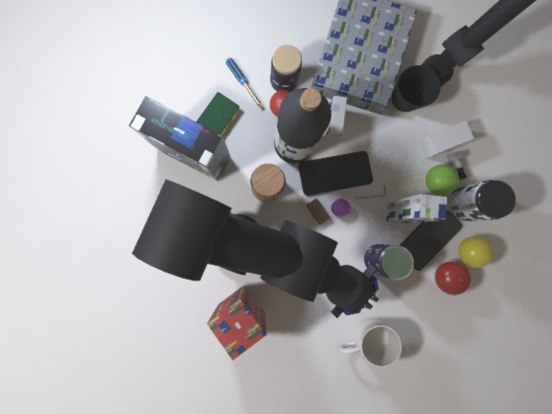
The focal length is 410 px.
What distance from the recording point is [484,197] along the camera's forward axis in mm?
811

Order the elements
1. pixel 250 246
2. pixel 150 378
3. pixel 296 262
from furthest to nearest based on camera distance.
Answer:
pixel 150 378 > pixel 296 262 > pixel 250 246

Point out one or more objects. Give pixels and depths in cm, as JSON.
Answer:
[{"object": "can", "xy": [390, 261], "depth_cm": 79.2}, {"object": "box", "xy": [364, 50], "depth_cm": 88.0}, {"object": "screwdriver", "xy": [241, 78], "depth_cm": 91.2}, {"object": "cup", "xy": [415, 88], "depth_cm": 93.4}]

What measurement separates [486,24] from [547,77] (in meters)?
0.340

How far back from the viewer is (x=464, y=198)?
860 mm

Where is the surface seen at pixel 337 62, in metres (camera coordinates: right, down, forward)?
(0.131, -0.306, 0.876)

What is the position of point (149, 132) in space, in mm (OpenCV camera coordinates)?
(-218, -128, 706)

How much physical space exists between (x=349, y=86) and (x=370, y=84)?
44 mm

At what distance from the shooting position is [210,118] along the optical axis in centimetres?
89.2

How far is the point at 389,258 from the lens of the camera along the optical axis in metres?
0.792

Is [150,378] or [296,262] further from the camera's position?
[150,378]

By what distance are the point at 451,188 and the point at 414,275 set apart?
20.3cm

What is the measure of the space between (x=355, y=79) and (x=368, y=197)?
254 millimetres

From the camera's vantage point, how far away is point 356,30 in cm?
88.3

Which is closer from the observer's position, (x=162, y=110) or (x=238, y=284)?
(x=162, y=110)

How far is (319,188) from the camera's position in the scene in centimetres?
91.1

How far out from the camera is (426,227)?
91.5cm

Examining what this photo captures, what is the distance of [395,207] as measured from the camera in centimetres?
86.5
